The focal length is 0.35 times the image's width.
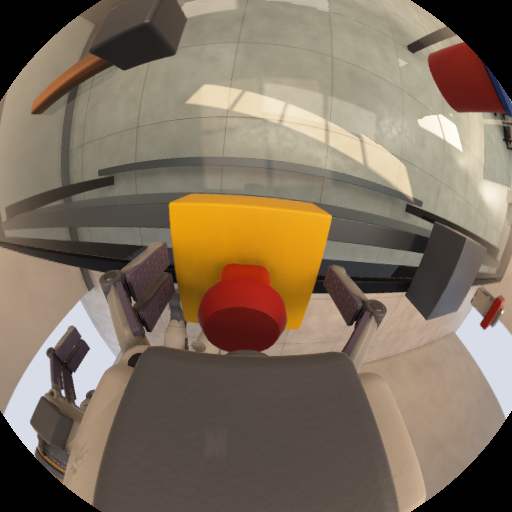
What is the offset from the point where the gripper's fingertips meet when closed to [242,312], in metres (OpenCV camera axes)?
(-0.001, 0.014, -0.052)

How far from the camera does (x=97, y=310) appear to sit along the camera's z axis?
137.2 centimetres

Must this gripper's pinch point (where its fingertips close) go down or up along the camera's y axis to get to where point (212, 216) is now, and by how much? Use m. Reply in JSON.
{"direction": "up", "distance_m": 0.037}

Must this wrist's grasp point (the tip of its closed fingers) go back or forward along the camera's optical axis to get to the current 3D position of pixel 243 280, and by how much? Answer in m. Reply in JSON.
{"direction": "back", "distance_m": 0.044}

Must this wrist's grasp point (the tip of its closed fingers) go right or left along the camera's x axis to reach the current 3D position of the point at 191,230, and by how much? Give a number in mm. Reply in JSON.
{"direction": "left", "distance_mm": 37}

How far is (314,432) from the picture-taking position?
0.01 m

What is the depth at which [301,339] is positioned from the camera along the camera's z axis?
4.818 feet

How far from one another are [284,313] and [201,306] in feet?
0.14

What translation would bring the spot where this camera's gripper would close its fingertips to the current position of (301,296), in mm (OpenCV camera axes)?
(42, 20, 8)

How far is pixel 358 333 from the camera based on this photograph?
68 mm

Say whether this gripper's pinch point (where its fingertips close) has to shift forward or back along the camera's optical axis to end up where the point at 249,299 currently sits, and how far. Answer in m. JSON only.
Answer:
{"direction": "back", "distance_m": 0.052}

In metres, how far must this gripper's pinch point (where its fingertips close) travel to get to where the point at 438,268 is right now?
0.24

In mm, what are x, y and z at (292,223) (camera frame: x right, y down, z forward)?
(24, -21, 113)

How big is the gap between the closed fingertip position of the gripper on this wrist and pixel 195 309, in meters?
0.06

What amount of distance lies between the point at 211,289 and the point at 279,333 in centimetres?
4.2

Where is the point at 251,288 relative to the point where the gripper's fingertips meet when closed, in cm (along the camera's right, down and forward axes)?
(0.4, 0.3, -4.8)

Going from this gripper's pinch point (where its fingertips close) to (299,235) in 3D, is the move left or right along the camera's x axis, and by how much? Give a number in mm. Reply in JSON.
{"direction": "right", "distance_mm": 35}

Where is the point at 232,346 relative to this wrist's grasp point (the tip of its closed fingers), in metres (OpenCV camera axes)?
(-0.008, 0.039, -0.040)

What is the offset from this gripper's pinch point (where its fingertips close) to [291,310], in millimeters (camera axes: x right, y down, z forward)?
(36, 34, 15)

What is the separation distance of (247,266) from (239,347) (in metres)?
0.05
